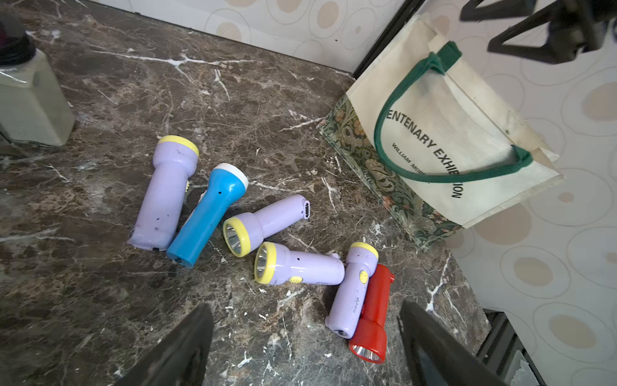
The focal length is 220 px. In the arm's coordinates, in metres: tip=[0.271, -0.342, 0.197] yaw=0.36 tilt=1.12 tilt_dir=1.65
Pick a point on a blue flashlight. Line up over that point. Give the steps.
Blue flashlight: at (209, 213)
Going straight down, the gripper lands at: (219, 331)
Offset right in the picture ≈ -0.041 m
Offset up in the picture ≈ 0.105 m
Picture right, in the arm's axes = (cos(yaw), sin(yaw)) = (cos(0.36), sin(0.36)) = (0.936, 0.352)
Picture up, in the arm's axes = (-sin(yaw), cos(yaw)) = (-0.352, 0.936)
Move = offset right × picture right + offset up × picture up = -0.041 × (0.936, 0.352) + 0.105 × (-0.352, 0.936) = (-0.075, 0.084) m
New position = tip + move = (0.271, -0.342) + (-0.075, 0.084) = (0.196, -0.258) m
Length of the move = √((-0.075)² + 0.084²) = 0.113 m
Lined up before the move (within 0.02 m)? 0.113 ≥ 0.02, so no
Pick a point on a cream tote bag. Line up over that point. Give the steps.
Cream tote bag: at (467, 134)
Going straight down, the gripper lands at: (219, 331)
Offset right in the picture ≈ 0.229 m
Offset up in the picture ≈ 0.206 m
Picture right, in the arm's axes = (cos(yaw), sin(yaw)) = (cos(0.36), sin(0.36)) = (0.936, 0.352)
Picture up, in the arm's axes = (-sin(yaw), cos(yaw)) = (-0.352, 0.936)
Move = offset right × picture right + offset up × picture up = 0.229 × (0.936, 0.352) + 0.206 × (-0.352, 0.936) = (0.142, 0.273) m
New position = tip + move = (0.271, -0.342) + (0.142, 0.273) = (0.413, -0.069) m
Length of the move = √(0.142² + 0.273²) = 0.308 m
Lined up before the move (within 0.02 m)? 0.308 ≥ 0.02, so no
